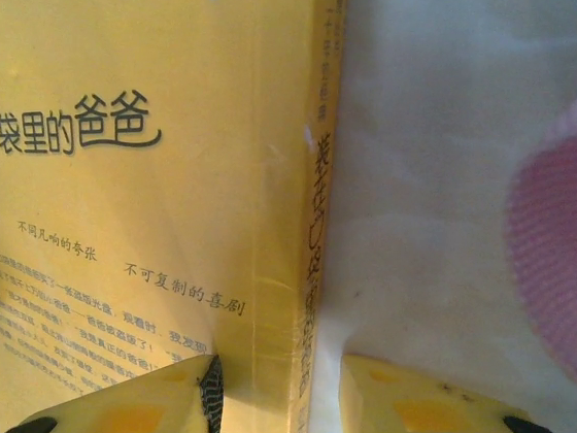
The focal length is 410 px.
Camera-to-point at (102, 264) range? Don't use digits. ten centimetres
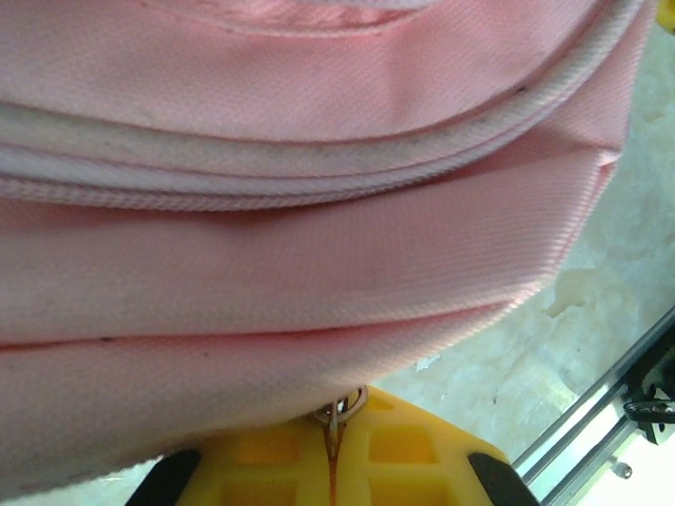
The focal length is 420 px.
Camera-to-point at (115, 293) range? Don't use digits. six centimetres
